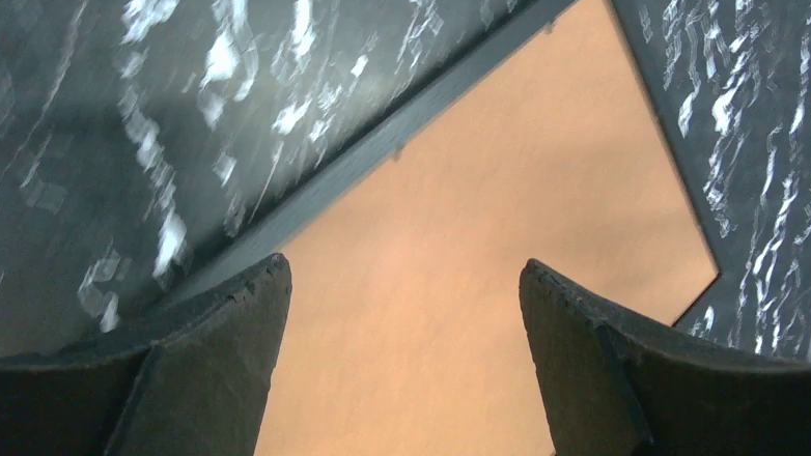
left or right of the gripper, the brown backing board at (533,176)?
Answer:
Right
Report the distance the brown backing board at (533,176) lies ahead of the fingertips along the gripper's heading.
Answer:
5.9 in
